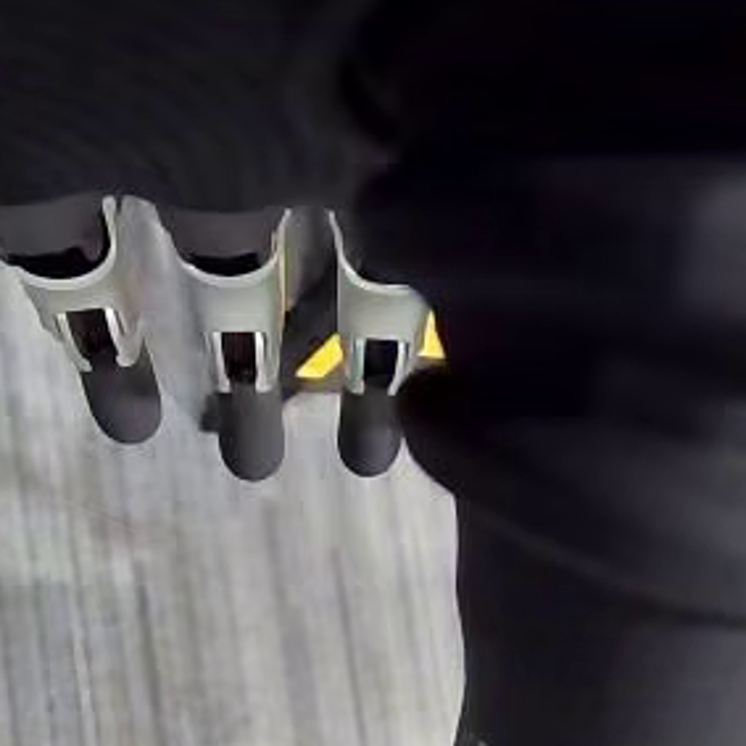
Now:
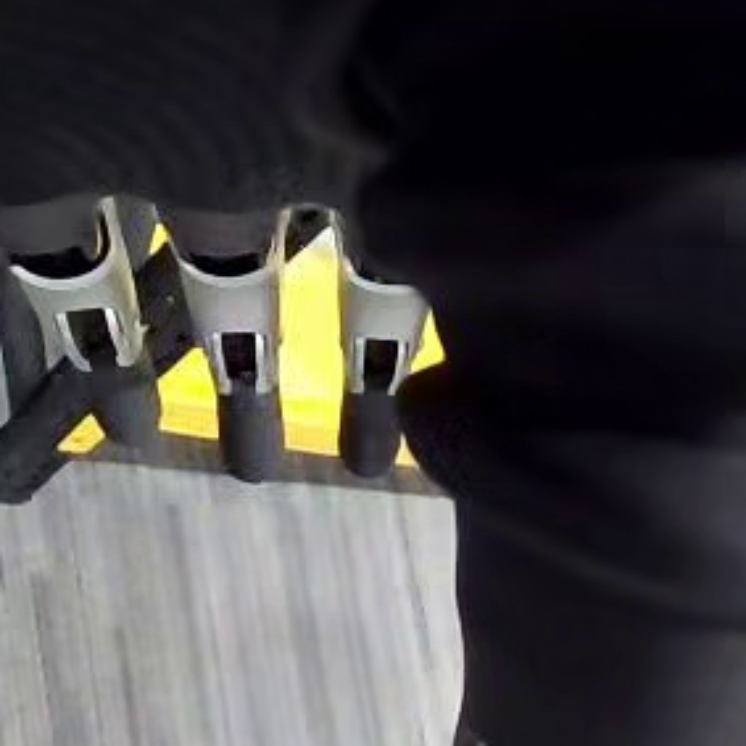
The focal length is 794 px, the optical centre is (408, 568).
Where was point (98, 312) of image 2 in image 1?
on the gripper
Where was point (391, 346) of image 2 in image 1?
on the gripper
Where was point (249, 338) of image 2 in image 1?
on the gripper
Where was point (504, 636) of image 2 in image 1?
on the gripper
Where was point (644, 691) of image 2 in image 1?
on the gripper
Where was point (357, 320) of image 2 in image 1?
on the gripper
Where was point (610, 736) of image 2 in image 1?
on the gripper
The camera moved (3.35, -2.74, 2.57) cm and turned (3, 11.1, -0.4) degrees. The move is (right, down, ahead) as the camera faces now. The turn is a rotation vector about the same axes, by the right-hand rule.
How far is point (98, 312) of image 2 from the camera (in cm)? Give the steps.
In image 1: it moves with the camera, so can't triangulate
Depth by eye ≈ 13.3 cm
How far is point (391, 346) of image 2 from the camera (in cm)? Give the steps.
In image 1: it moves with the camera, so can't triangulate
Depth by eye ≈ 14.9 cm
